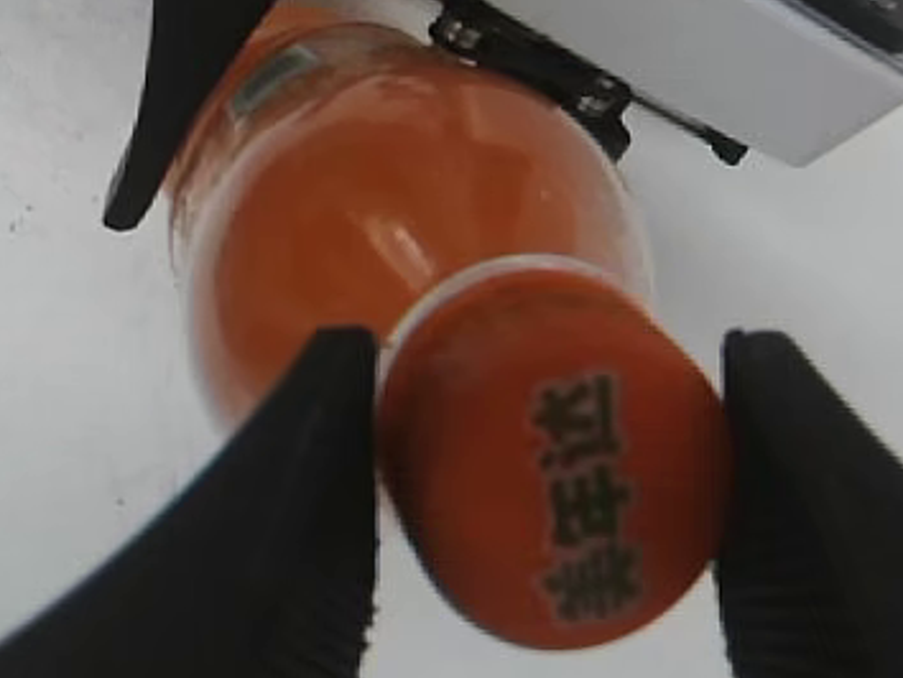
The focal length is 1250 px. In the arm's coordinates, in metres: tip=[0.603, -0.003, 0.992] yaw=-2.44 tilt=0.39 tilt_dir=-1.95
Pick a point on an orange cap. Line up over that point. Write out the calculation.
Orange cap: pixel (557, 480)
Spot straight below the gripper: (554, 427)
Gap right in the image ≈ -0.007 m
Gap up in the image ≈ 0.004 m
Image right, in the arm's axes = (cos(yaw), sin(yaw)) = (cos(-2.44), sin(-2.44)) = (-0.764, -0.645)
Image up, in the arm's axes = (-sin(yaw), cos(yaw)) = (0.645, -0.764)
Move = gap right × image right + gap up × image up = -0.007 × (-0.764, -0.645) + 0.004 × (0.645, -0.764) = (0.008, 0.001) m
New position = tip + move = (0.603, -0.003) + (0.008, 0.001) = (0.611, -0.002) m
Length of the move = √(0.008² + 0.001²) = 0.008 m
Already lined up (within 0.02 m)? 0.008 < 0.02, so yes
